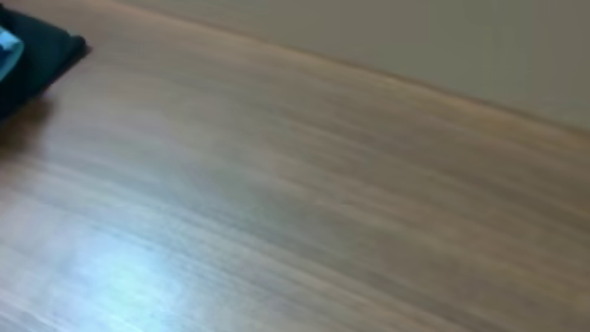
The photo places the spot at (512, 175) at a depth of 19.1 in.
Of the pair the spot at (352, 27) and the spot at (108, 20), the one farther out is the spot at (108, 20).
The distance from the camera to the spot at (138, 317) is 18.6 in.
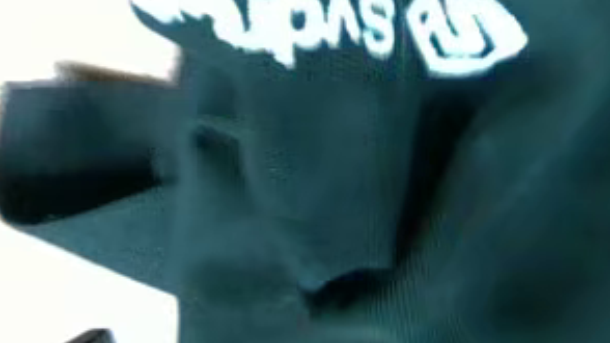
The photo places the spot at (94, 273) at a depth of 8.7 in.
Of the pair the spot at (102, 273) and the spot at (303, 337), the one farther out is the spot at (102, 273).
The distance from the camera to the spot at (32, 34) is 7.1 in.
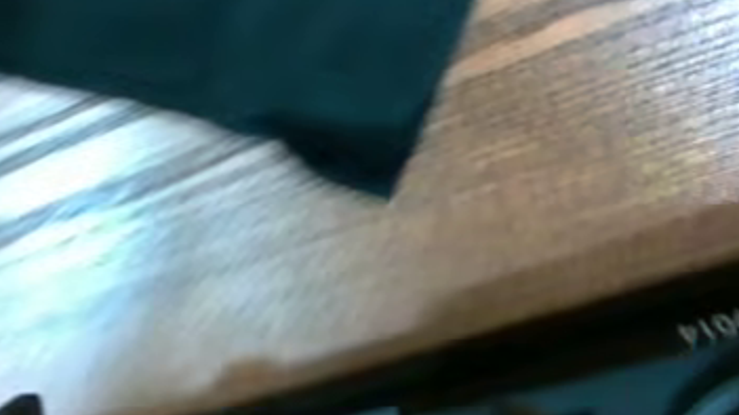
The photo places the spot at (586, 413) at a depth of 7.4 in.
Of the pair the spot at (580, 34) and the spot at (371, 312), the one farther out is the spot at (371, 312).
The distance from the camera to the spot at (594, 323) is 8.1 in.
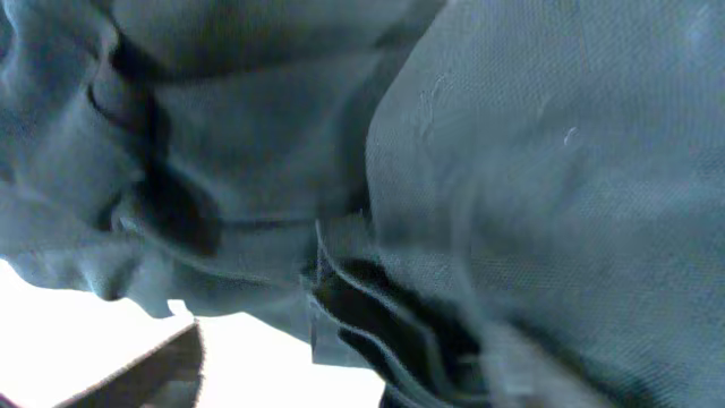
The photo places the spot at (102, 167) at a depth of 5.3 in.
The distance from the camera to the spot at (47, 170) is 5.7 in.
